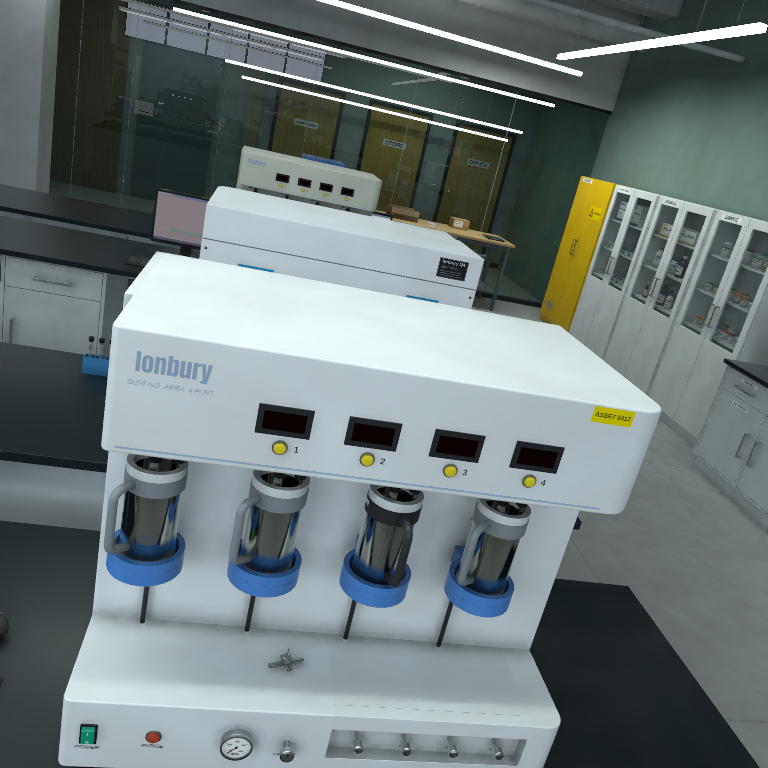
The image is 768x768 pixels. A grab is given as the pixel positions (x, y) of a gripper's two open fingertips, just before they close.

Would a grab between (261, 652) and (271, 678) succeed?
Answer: No

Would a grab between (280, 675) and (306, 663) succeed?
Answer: No

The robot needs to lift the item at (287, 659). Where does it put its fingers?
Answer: [[273, 669], [298, 655]]

